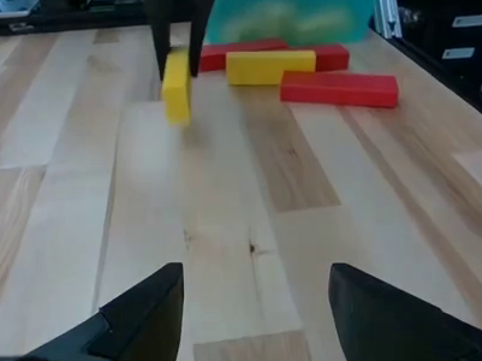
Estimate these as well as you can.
Q1. Were the yellow block at pixel (256,67) swapped with the red block at pixel (333,88), would the yellow block at pixel (256,67) move toward the right side of the frame?
A1. yes

Q2. If the yellow block at pixel (256,67) were shoved straight toward the red block at pixel (333,88), which way would it slide in the camera's view, left or right?
A2. right

